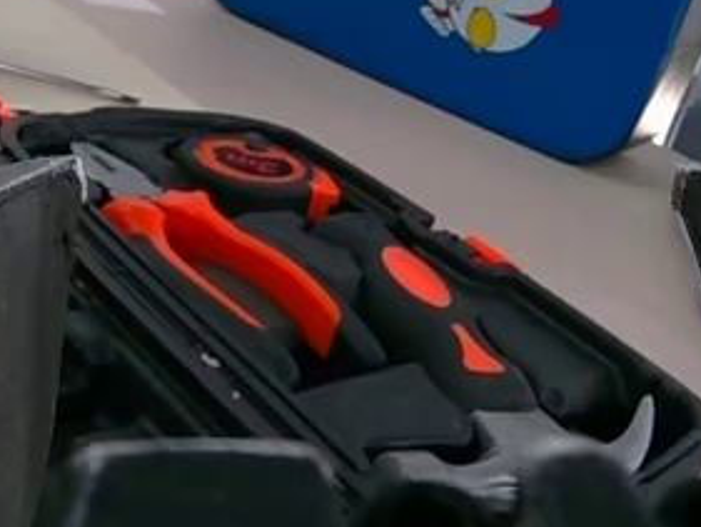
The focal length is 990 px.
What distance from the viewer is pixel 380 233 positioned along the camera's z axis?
0.357 meters

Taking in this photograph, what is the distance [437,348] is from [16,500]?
8.81 inches

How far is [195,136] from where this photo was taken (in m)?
0.403

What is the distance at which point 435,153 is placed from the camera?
1.855ft

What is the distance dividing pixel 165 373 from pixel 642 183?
18.25 inches

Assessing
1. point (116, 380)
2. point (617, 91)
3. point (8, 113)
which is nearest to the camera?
point (116, 380)

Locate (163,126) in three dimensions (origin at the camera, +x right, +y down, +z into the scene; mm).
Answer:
(-78, -58, 404)

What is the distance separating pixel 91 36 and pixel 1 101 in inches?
6.33

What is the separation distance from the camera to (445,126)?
627 mm

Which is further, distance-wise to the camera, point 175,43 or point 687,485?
point 175,43

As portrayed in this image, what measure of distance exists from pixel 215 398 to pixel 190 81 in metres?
0.348

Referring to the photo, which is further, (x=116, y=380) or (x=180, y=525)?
(x=116, y=380)

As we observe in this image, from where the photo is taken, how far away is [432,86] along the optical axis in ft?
2.137

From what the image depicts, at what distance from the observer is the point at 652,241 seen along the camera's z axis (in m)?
0.538

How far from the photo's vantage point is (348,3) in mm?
677

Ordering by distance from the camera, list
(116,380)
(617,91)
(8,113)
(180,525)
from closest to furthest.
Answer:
(180,525), (116,380), (8,113), (617,91)

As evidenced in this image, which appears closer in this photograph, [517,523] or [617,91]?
[517,523]

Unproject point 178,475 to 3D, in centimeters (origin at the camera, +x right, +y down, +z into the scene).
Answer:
(-0.9, 1.1, 5.2)

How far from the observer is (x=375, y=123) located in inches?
22.90

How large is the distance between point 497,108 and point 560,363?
1.115 ft

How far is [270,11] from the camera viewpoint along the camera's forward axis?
2.339 ft

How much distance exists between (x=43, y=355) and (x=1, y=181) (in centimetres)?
1.6

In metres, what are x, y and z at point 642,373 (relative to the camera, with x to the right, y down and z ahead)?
(0.092, 0.034, 0.317)
